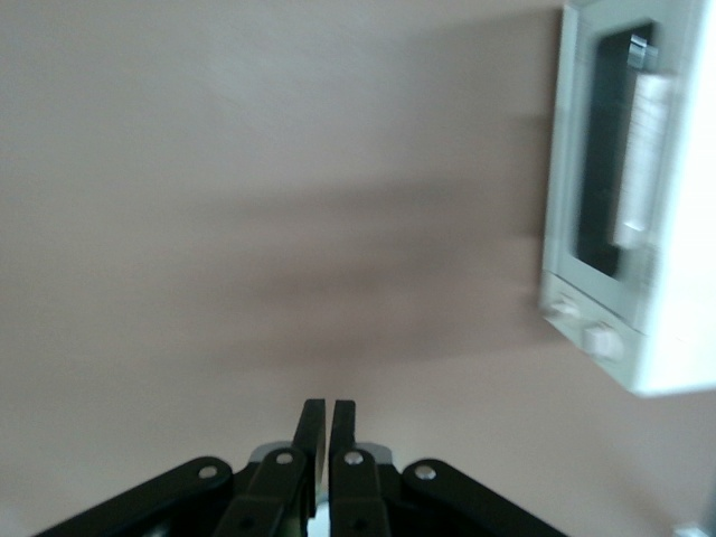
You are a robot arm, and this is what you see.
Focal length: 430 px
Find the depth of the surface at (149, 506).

9 cm

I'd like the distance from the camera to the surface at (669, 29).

32 cm

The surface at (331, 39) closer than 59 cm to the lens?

yes

